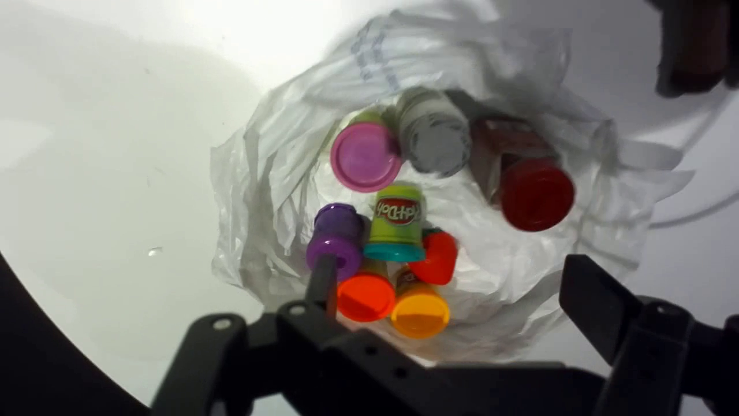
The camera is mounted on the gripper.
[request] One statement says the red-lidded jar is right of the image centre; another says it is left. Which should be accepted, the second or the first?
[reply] The first.
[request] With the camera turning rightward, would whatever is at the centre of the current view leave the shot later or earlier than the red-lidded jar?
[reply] Earlier.
